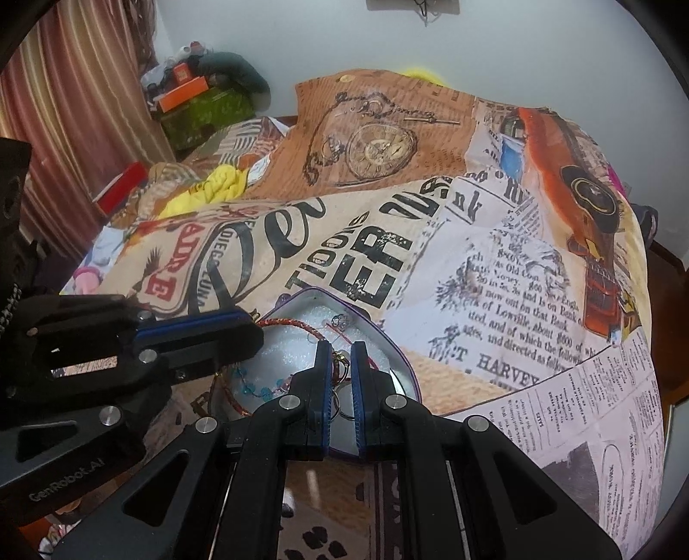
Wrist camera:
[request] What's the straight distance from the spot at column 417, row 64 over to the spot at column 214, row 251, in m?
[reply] They're about 1.259 m apart.
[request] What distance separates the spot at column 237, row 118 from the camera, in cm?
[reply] Approximately 131.4 cm.
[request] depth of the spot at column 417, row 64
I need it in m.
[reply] The depth is 0.863 m.
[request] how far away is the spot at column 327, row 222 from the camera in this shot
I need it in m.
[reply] The spot at column 327, row 222 sits about 0.259 m away.
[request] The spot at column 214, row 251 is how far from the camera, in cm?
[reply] Looks like 23.5 cm.
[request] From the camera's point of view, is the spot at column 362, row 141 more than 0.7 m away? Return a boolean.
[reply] false
